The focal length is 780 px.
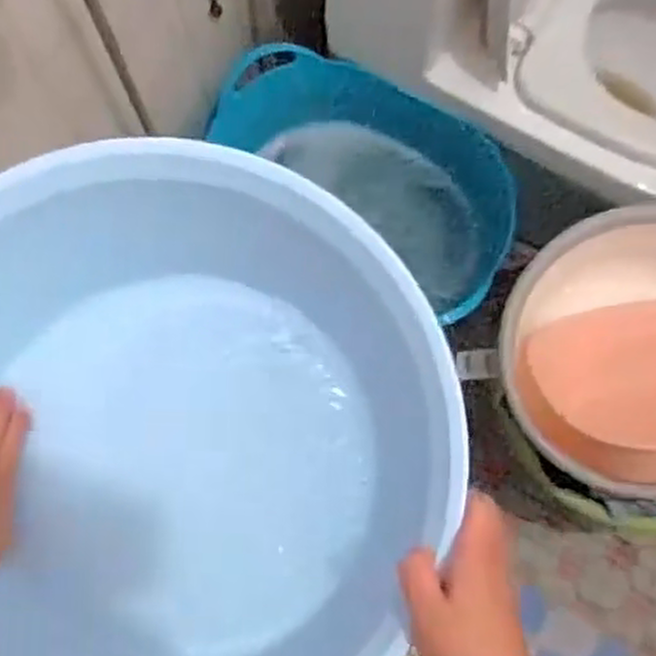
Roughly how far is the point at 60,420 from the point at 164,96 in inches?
25.98

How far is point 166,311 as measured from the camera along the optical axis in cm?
62.2

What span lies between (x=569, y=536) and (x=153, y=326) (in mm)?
1069

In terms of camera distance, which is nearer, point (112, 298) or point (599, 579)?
point (112, 298)

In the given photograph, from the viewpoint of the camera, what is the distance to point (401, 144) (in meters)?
1.256

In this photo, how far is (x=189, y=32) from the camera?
110.1cm

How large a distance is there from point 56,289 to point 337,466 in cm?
25.8

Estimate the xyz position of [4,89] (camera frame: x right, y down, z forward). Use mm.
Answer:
(-346, -252, 838)

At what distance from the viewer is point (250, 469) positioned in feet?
2.019

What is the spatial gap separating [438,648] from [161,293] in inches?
13.59

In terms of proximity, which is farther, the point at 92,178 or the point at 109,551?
the point at 109,551

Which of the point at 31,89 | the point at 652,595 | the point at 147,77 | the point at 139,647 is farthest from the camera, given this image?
the point at 652,595

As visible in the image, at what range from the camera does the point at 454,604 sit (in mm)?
425

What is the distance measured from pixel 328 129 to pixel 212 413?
2.560 ft

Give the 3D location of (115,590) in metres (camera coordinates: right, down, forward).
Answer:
(-0.171, 0.211, 0.596)

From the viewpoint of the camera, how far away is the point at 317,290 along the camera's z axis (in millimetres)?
604

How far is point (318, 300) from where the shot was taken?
1.982 ft

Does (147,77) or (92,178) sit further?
(147,77)

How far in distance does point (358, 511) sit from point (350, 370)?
0.107 meters

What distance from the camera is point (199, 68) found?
1180 mm

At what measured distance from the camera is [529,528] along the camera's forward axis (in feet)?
4.765

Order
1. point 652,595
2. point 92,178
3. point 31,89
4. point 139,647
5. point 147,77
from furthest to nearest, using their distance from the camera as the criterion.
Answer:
1. point 652,595
2. point 147,77
3. point 31,89
4. point 139,647
5. point 92,178

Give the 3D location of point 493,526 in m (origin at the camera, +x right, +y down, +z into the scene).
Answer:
(0.095, 0.115, 0.451)
